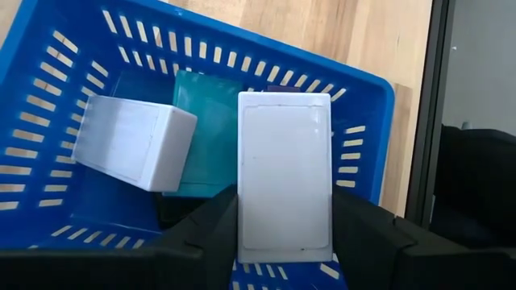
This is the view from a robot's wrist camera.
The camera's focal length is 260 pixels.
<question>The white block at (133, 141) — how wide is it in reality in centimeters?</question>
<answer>Around 3.3cm across.</answer>
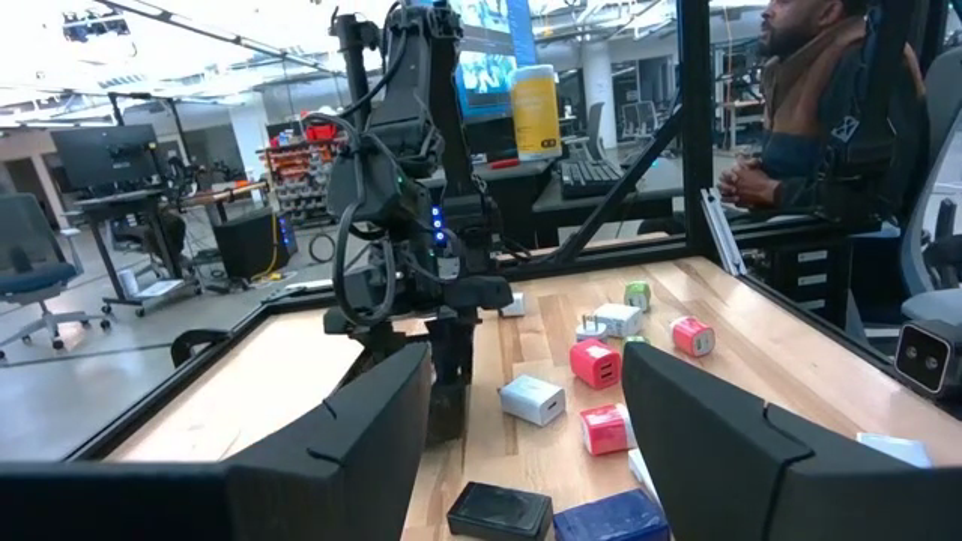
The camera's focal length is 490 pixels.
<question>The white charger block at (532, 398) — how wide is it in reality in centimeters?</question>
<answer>Around 3.5cm across.</answer>
